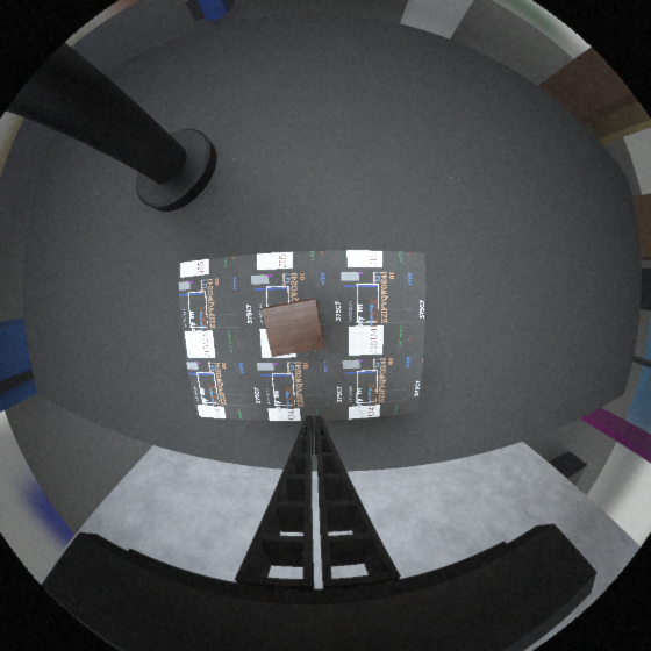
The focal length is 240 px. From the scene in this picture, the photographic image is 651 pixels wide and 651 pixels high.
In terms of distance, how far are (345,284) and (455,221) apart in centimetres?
13.2

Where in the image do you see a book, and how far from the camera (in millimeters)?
(315, 383), 191 millimeters

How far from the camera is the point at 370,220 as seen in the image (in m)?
0.19

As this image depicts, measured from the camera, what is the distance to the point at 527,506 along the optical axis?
375 millimetres

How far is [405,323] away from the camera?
186 mm

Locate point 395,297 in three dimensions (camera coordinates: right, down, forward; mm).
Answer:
(55, -22, 182)

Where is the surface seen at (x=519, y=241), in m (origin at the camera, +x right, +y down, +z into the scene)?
(0.221, -0.096, 0.199)

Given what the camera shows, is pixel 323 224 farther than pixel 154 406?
No

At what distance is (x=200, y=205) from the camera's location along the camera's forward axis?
18.5 centimetres

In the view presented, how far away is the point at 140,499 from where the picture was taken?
0.39 m

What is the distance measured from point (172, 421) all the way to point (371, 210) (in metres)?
0.30

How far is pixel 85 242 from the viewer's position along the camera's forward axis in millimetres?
180

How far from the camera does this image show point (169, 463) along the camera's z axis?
1.876 ft

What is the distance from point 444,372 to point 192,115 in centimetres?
39.4

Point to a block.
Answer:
[293,327]

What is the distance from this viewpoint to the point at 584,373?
234 mm

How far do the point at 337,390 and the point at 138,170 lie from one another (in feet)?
0.83

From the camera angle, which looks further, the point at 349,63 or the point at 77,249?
the point at 77,249
